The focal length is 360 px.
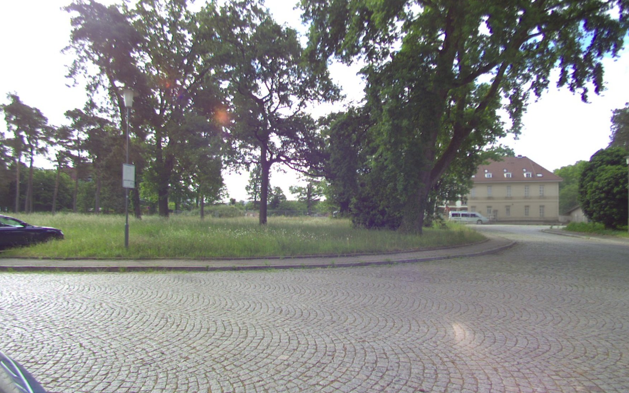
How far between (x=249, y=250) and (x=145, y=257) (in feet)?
10.6

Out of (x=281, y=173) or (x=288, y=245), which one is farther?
(x=281, y=173)

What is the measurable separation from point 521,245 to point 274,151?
20.8 metres

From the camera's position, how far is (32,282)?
23.5ft

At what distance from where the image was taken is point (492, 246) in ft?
55.5

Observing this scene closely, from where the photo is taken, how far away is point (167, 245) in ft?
38.0

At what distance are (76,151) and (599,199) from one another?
238ft

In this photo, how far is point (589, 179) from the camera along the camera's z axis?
29.6 m

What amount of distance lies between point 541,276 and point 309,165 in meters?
20.6

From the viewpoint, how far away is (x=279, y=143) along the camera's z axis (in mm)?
27996

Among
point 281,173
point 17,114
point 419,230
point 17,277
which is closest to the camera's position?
point 17,277

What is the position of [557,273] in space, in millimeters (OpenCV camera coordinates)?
(6156, 1895, 9125)

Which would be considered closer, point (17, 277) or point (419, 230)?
point (17, 277)

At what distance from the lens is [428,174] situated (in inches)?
762

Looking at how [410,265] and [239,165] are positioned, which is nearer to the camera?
[410,265]

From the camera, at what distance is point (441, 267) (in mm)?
10399

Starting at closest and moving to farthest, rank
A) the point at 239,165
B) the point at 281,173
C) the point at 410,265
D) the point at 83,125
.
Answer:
the point at 410,265, the point at 239,165, the point at 281,173, the point at 83,125

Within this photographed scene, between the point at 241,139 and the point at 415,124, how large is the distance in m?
15.1

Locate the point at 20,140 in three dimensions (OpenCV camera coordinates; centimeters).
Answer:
(-4692, -877, 5571)

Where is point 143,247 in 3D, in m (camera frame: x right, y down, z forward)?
(-5.60, 1.63, 11.49)

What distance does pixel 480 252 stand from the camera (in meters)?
14.6

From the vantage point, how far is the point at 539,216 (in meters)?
61.0

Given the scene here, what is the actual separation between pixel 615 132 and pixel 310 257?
251 feet
